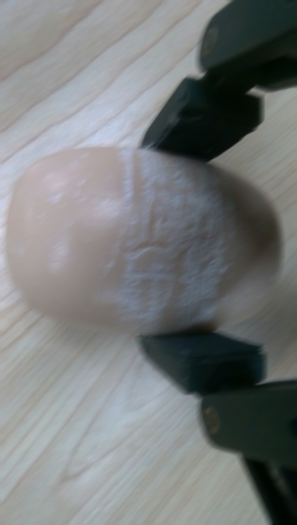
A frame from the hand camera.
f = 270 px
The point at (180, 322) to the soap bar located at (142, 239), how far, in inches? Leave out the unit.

1.0

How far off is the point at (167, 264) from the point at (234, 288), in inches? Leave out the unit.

0.8

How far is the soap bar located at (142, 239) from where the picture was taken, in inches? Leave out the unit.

2.4

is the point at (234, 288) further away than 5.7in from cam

Nope.

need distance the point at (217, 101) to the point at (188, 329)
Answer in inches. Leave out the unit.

2.3

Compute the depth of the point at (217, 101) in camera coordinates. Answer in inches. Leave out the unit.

2.5

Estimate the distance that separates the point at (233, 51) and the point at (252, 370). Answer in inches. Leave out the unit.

2.7

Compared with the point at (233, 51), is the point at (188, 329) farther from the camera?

Yep.

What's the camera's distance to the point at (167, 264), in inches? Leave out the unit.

2.5

